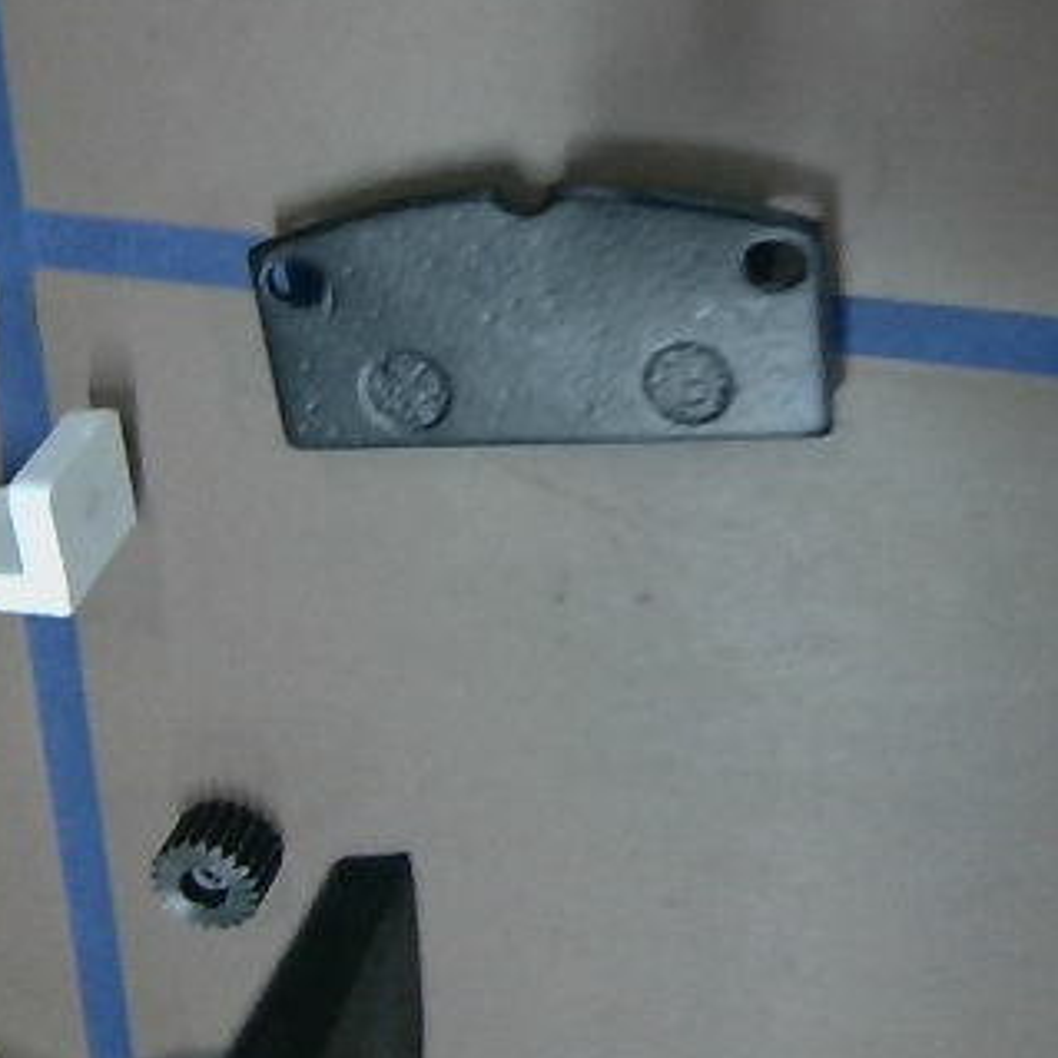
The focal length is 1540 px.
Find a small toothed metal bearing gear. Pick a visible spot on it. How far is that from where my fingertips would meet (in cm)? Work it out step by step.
Where the fingertips would meet: at (877, 882), depth ~ 16.0 cm
Small toothed metal bearing gear: at (213, 870), depth ~ 28.5 cm
Ahead = object depth - fingertip depth = 28.5 - 16.0 = 12.5 cm
Right of the fingertips ~ -11.3 cm
Down from the fingertips ~ 4.2 cm
Distance = sqrt(ahead**2 + right**2 + down**2) = sqrt(12.5**2 + (-11.3)**2 + 4.2**2) = 17.4 cm
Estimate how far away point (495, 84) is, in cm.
22.6
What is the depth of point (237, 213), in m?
0.240
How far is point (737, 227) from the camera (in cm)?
22.0
